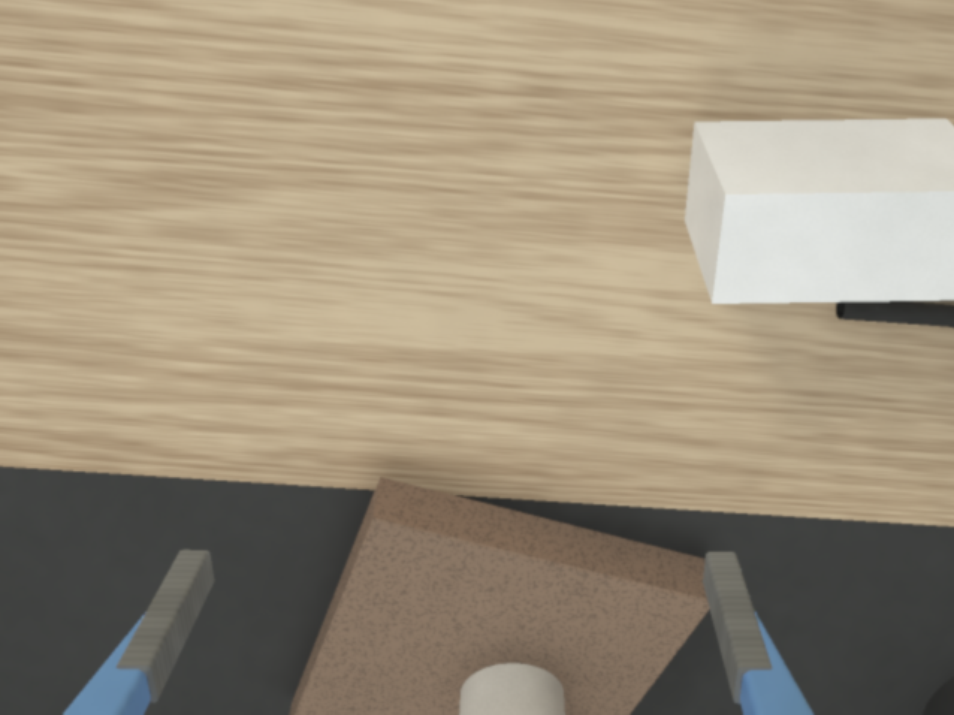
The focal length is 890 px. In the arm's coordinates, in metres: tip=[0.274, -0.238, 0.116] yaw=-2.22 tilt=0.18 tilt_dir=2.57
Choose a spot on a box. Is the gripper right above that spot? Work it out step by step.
Box: at (492, 606)
Going straight down, the gripper lands at: (482, 224)
Gap right in the image ≈ 0.002 m
Gap up in the image ≈ -0.144 m
Image right, in the arm's axes = (cos(yaw), sin(yaw)) = (cos(-2.22), sin(-2.22)) = (-0.605, -0.797)
Image up, in the arm's axes = (-sin(yaw), cos(yaw)) = (0.797, -0.605)
Move = gap right · image right + gap up · image up = 0.002 · (-0.605, -0.797) + (-0.144) · (0.797, -0.605) = (-0.116, 0.086) m
New position = tip + move = (0.274, -0.238) + (-0.116, 0.086) = (0.158, -0.152) m
Distance to move = √((-0.116)² + 0.086²) = 0.144 m
Lined up (within 0.02 m)? 0.144 ≥ 0.02, so no
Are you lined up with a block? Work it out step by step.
Block: at (845, 211)
Going straight down, the gripper lands at: (482, 224)
Gap right in the image ≈ 0.086 m
Gap up in the image ≈ 0.027 m
Image right, in the arm's axes = (cos(yaw), sin(yaw)) = (cos(-2.22), sin(-2.22)) = (-0.605, -0.797)
Image up, in the arm's axes = (-sin(yaw), cos(yaw)) = (0.797, -0.605)
Move = gap right · image right + gap up · image up = 0.086 · (-0.605, -0.797) + 0.027 · (0.797, -0.605) = (-0.031, -0.085) m
New position = tip + move = (0.274, -0.238) + (-0.031, -0.085) = (0.243, -0.323) m
Distance to move = √((-0.031)² + (-0.085)²) = 0.090 m
Lined up (within 0.02 m)? 0.090 ≥ 0.02, so no
